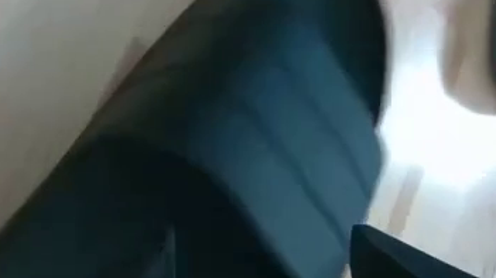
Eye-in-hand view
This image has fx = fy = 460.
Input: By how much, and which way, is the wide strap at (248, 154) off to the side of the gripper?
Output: Left: 0.6 cm
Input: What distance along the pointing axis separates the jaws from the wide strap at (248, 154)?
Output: 3.0 cm
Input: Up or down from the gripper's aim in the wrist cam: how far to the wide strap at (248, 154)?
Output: Up: 1.2 cm
